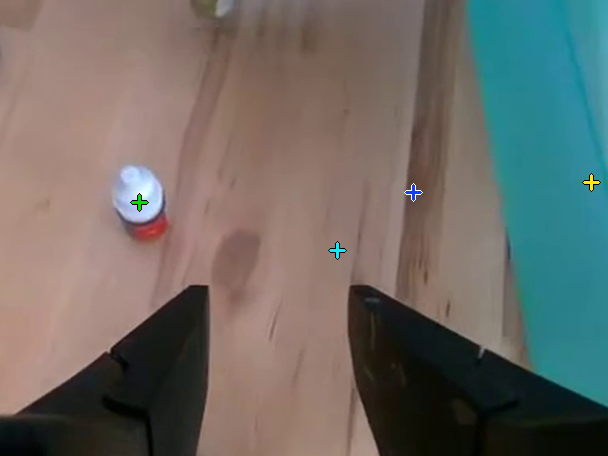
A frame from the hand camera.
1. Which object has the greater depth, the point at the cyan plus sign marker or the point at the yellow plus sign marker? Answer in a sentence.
From the camera's viewpoint, the farther of the point at the cyan plus sign marker and the point at the yellow plus sign marker is the point at the cyan plus sign marker.
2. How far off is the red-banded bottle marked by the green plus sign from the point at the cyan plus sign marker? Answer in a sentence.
The Euclidean distance from the point at the cyan plus sign marker to the red-banded bottle marked by the green plus sign measures 85 mm.
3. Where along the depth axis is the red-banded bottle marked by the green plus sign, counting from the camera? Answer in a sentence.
From where the picture was taken, the red-banded bottle marked by the green plus sign is about 174 mm away.
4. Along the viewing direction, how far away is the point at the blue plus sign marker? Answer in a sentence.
The range from the camera to the point at the blue plus sign marker is 233 mm.
